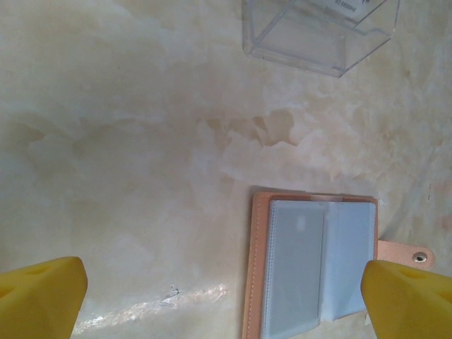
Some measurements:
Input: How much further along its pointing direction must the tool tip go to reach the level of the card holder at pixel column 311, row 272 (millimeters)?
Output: 84 millimeters
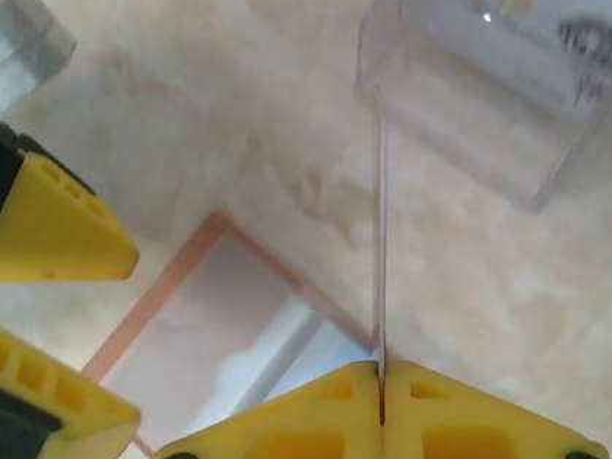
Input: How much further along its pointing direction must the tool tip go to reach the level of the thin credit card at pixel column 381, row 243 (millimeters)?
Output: 156 millimeters
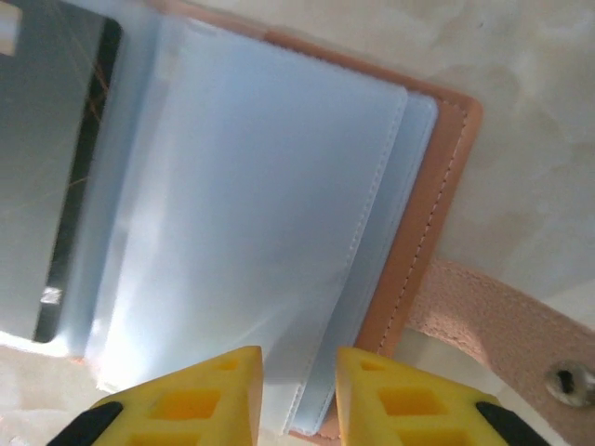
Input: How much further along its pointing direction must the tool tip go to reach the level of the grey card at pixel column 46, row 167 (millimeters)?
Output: 21 millimeters
